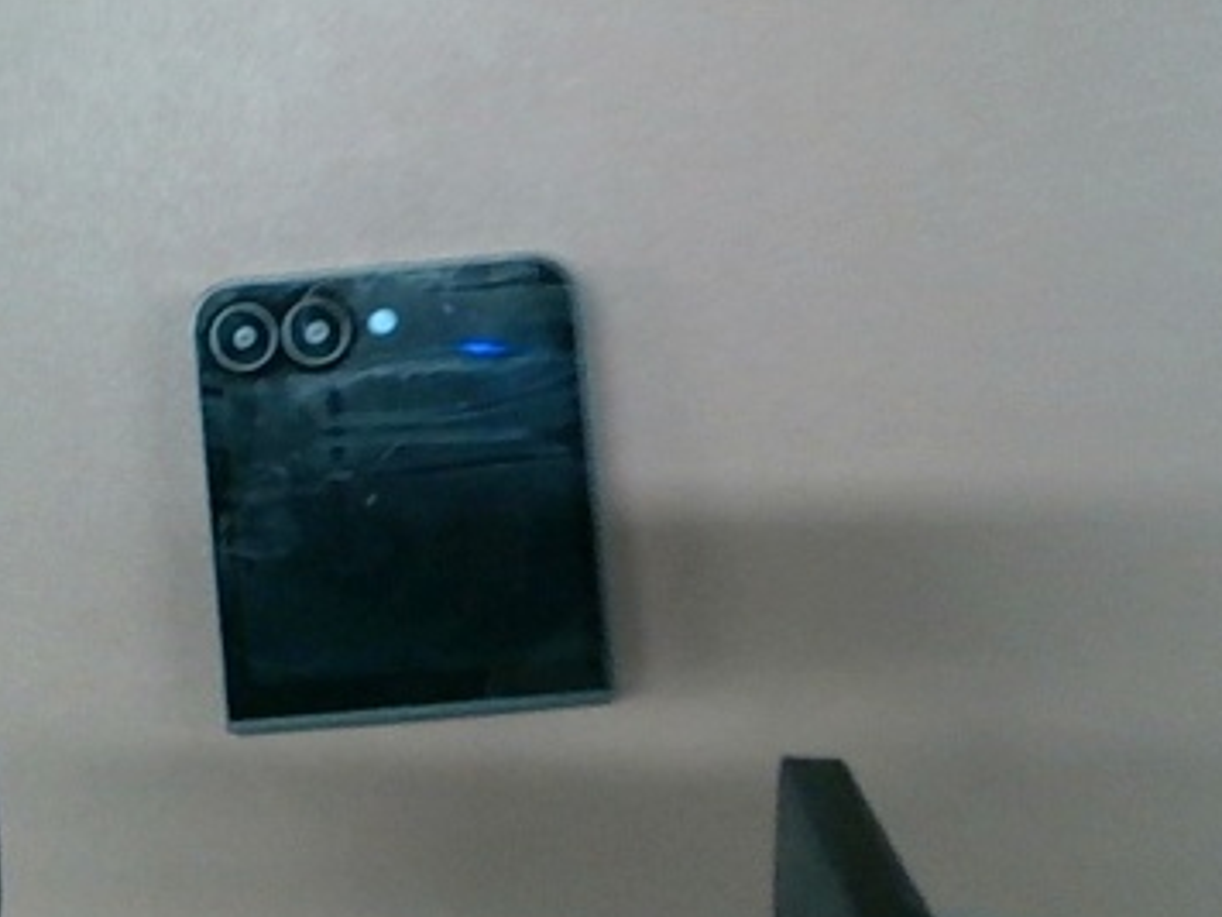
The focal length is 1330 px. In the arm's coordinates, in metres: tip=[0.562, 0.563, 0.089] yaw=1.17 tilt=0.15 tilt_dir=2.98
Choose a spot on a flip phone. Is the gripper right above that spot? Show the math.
Flip phone: pixel (406, 492)
Going straight down, the gripper lands at: (438, 646)
Offset right in the image ≈ -0.005 m
Offset up in the image ≈ 0.028 m
Image right, in the arm's axes = (cos(yaw), sin(yaw)) = (cos(1.17), sin(1.17)) = (0.390, 0.921)
Image up, in the arm's axes = (-sin(yaw), cos(yaw)) = (-0.921, 0.390)
Move = offset right * image right + offset up * image up = -0.005 * (0.390, 0.921) + 0.028 * (-0.921, 0.390) = (-0.028, 0.006) m
Goal = tip + move = (0.562, 0.563) + (-0.028, 0.006) = (0.534, 0.569) m
Length of the move = sqrt((-0.028)^2 + 0.006^2) = 0.029 m
Lined up (within 0.02 m)? 0.029 >= 0.02, so no
